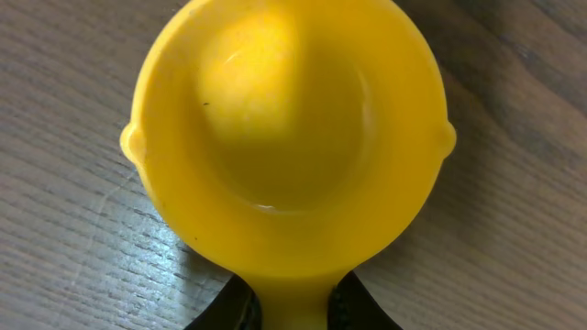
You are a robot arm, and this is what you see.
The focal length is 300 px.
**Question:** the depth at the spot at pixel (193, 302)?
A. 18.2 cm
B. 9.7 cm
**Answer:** B. 9.7 cm

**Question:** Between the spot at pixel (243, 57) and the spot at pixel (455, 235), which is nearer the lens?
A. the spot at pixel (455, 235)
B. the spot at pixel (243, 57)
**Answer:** B. the spot at pixel (243, 57)

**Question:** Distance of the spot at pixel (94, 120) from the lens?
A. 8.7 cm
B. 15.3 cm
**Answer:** A. 8.7 cm

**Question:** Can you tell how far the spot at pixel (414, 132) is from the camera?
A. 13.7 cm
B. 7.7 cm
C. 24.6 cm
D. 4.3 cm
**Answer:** B. 7.7 cm

